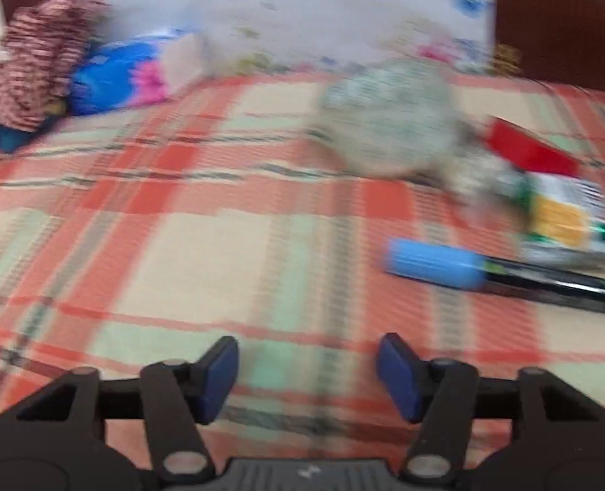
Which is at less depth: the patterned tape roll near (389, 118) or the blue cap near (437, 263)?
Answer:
The blue cap
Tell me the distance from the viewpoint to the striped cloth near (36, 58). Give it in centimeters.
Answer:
Approx. 31.8 centimetres
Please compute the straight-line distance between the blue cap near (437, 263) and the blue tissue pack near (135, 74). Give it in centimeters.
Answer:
Approx. 34.0 centimetres
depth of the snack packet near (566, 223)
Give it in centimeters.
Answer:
Approx. 17.3 centimetres
